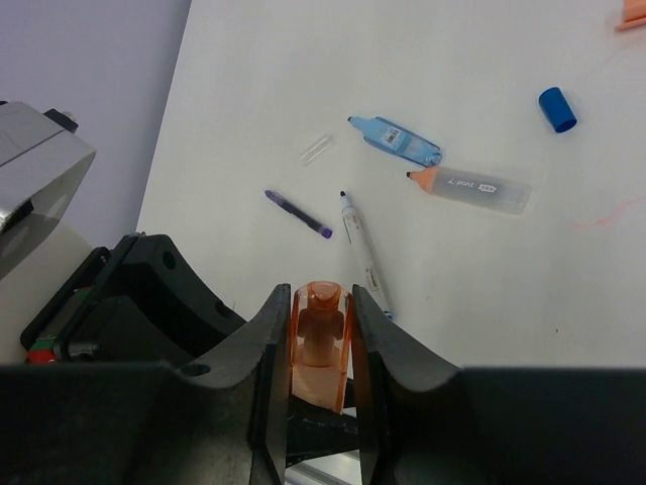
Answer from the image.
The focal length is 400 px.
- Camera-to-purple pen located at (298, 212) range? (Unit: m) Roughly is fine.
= 0.42
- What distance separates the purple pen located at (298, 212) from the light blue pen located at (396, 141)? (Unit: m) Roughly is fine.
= 0.13
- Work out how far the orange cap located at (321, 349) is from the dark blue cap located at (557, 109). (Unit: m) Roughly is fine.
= 0.25
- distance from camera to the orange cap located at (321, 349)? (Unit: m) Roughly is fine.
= 0.15
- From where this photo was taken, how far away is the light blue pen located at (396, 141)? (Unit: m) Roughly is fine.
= 0.36
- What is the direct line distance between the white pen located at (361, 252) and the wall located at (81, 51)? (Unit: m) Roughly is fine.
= 0.58
